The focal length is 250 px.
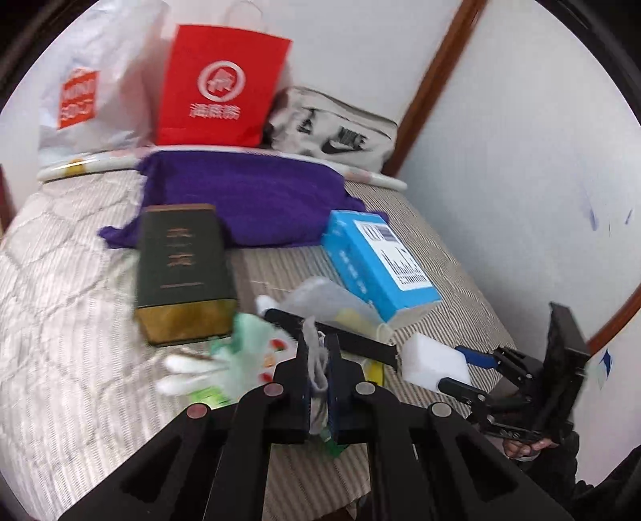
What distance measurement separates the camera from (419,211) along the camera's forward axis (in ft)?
2.446

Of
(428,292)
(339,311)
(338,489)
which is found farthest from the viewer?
(428,292)

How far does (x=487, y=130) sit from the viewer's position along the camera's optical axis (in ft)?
1.558

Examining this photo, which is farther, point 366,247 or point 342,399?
point 366,247

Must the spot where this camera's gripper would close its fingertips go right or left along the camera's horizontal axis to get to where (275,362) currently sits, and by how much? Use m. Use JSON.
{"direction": "left", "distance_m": 0.028}

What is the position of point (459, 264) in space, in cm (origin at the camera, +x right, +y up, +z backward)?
(33.4, 3.3, -50.6)

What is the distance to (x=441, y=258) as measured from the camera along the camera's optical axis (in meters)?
0.477

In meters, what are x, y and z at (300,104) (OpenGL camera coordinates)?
(-0.035, 0.382, -0.443)

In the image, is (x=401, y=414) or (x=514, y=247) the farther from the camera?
(x=514, y=247)

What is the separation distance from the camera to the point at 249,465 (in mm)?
44

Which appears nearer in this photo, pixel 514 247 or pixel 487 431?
pixel 487 431

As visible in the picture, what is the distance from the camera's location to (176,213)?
19.8cm

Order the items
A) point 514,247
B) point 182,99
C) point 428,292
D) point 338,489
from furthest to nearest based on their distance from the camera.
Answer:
point 514,247 > point 182,99 > point 428,292 > point 338,489

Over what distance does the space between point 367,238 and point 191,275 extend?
204 mm

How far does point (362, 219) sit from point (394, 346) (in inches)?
6.73

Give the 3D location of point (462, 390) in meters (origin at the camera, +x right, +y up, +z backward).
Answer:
(0.142, -0.109, -0.191)

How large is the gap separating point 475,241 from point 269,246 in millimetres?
594

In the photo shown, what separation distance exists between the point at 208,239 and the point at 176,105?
14.31 inches

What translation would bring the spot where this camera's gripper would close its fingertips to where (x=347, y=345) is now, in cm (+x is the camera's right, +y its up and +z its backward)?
(2.7, -2.5, -8.2)

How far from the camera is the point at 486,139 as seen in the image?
490mm

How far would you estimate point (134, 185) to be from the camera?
29.1 centimetres

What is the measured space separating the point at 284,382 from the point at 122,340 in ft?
0.583

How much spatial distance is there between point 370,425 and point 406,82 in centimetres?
87.0

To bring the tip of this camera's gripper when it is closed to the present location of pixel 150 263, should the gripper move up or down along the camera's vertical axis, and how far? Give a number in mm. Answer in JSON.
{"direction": "up", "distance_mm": 46}

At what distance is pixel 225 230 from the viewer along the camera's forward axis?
25.6 centimetres

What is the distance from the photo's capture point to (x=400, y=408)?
0.066 m

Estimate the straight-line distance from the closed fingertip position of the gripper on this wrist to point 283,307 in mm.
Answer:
97
